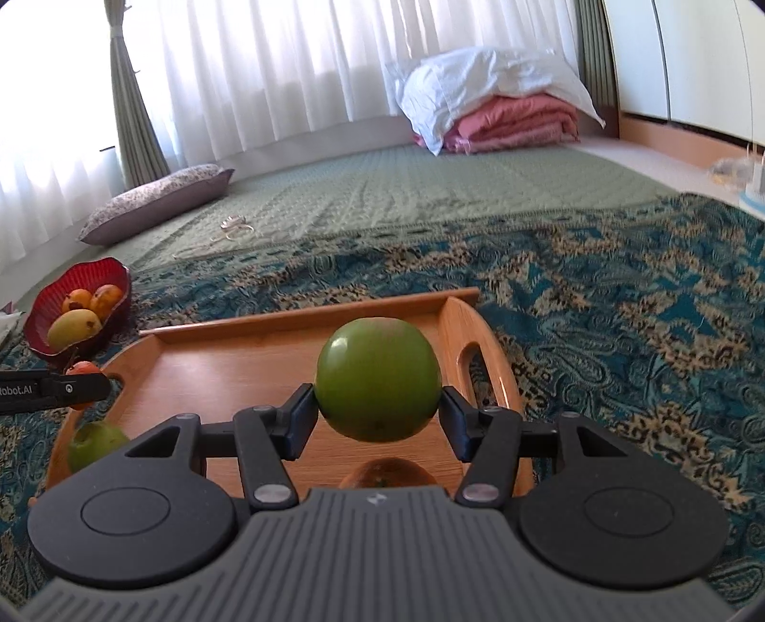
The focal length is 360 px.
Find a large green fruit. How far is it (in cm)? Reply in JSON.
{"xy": [378, 374], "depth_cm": 11.3}
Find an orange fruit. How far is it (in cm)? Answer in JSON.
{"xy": [78, 299], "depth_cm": 42.1}
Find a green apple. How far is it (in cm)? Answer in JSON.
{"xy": [94, 441], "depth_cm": 16.9}
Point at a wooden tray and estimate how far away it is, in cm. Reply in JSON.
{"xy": [219, 368], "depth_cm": 30.7}
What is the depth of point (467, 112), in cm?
108.1
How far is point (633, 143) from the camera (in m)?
1.093
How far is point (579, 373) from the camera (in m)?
0.234
